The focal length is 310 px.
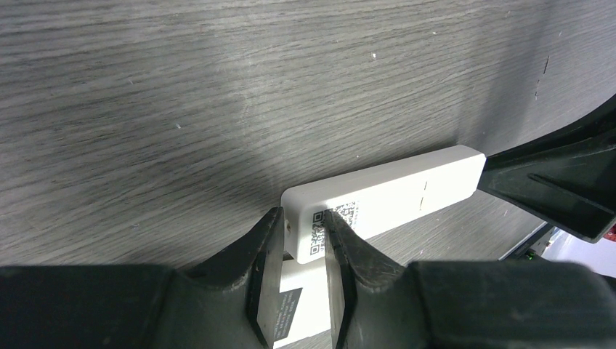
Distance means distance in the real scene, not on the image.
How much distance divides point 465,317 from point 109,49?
110 millimetres

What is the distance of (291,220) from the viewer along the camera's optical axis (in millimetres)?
148

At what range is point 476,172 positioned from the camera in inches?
8.36

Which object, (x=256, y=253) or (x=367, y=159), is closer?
(x=256, y=253)

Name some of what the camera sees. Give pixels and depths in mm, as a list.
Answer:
- remote (385, 196): 169 mm

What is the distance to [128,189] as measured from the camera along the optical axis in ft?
0.369

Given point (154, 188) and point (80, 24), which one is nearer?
point (80, 24)

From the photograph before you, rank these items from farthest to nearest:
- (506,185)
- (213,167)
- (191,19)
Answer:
(506,185) → (213,167) → (191,19)

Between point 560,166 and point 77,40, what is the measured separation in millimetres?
258

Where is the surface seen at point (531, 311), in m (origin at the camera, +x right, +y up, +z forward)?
(0.023, -0.014, 0.032)

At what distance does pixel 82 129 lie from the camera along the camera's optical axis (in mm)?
97

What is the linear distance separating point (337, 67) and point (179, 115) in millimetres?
72

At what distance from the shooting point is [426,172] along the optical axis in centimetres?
18.2

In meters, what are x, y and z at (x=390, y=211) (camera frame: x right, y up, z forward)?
(0.047, -0.021, 0.178)

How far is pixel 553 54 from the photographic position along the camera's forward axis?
0.862 ft

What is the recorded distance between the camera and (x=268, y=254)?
0.092m

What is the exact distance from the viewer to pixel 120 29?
92mm

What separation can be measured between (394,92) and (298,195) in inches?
3.09
